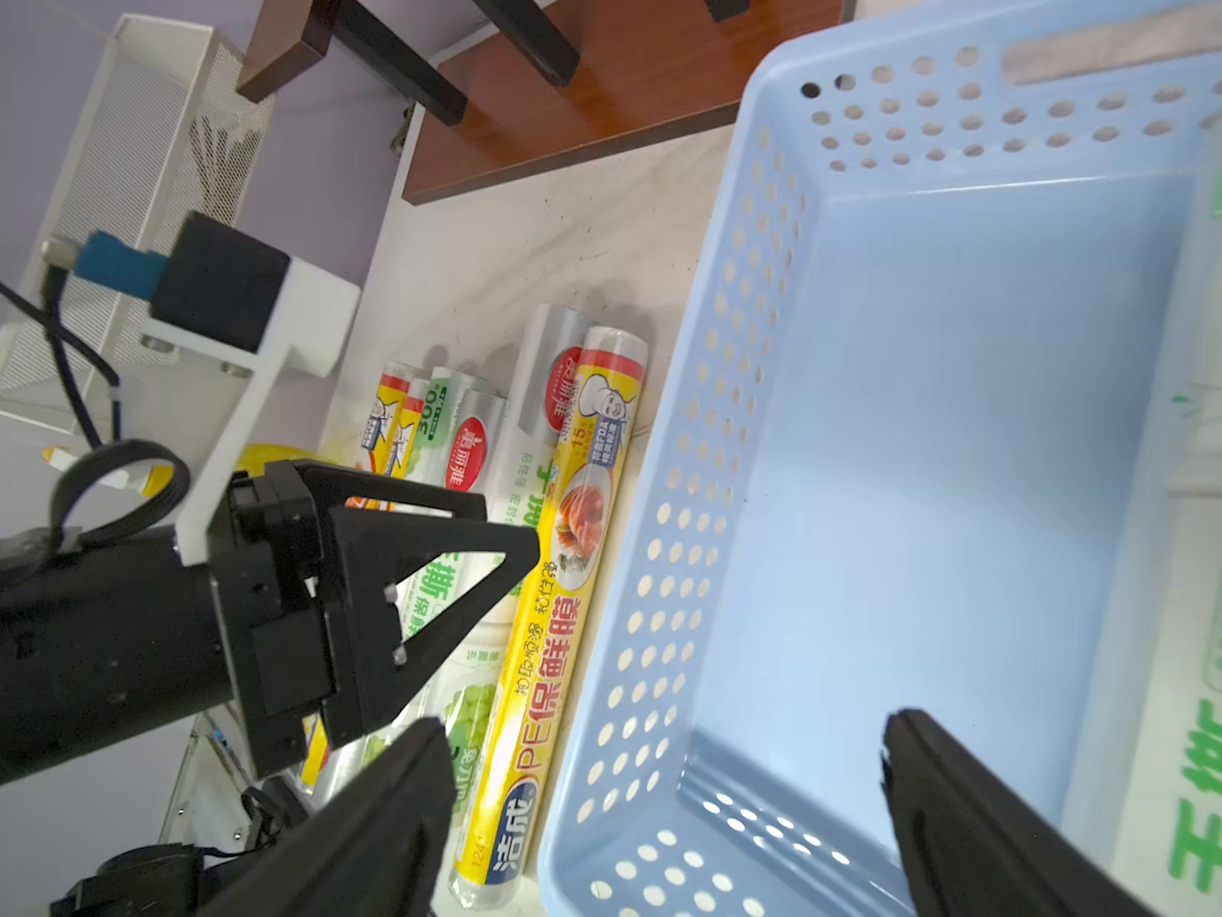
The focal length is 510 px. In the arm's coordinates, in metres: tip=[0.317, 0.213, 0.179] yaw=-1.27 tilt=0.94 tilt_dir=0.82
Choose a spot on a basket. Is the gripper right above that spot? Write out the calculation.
Basket: at (878, 510)
Going straight down, the gripper lands at: (875, 679)
Error right in the image ≈ 0.010 m
Error up in the image ≈ 0.067 m
Image right, in the arm's axes = (cos(yaw), sin(yaw)) = (cos(-1.27), sin(-1.27)) = (0.296, -0.955)
Image up, in the arm's axes = (-sin(yaw), cos(yaw)) = (0.955, 0.296)
Move = error right · image right + error up · image up = 0.010 · (0.296, -0.955) + 0.067 · (0.955, 0.296) = (0.067, 0.010) m
Target = tip + move = (0.317, 0.213) + (0.067, 0.010) = (0.384, 0.223) m
Distance to move = √(0.067² + 0.010²) = 0.068 m
Lined up (within 0.02 m)? 0.068 ≥ 0.02, so no
